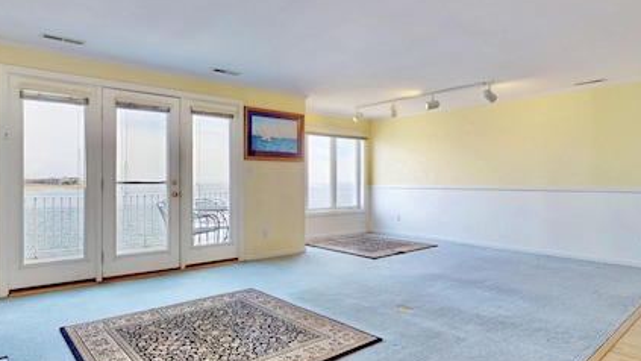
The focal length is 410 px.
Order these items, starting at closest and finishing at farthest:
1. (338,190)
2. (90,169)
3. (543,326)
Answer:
1. (543,326)
2. (90,169)
3. (338,190)

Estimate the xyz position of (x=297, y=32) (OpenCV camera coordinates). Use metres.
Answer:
(-0.19, -1.21, 3.51)

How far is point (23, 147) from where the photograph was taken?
384 cm

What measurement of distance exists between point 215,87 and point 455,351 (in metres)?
4.08

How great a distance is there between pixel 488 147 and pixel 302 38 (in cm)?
409

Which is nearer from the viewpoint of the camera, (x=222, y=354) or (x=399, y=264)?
(x=222, y=354)

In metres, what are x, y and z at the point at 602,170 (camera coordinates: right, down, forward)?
(3.69, -0.11, 5.29)

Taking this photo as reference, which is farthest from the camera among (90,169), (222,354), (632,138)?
(632,138)

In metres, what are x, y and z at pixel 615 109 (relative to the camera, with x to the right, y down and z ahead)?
(3.73, -0.87, 5.16)

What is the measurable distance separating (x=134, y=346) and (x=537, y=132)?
18.9ft

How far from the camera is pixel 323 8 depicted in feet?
9.89

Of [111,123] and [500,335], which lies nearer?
[500,335]

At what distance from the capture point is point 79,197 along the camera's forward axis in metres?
4.12

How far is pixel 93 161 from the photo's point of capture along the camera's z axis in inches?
165

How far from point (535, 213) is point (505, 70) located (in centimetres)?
239

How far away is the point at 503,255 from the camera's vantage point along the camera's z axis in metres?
5.69

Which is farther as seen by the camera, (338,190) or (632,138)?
(338,190)

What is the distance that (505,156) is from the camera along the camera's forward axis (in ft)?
20.7

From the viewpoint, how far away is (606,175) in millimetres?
5241

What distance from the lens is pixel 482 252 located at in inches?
234

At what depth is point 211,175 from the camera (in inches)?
201

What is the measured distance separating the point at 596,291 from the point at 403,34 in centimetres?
301

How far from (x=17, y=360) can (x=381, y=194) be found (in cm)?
660
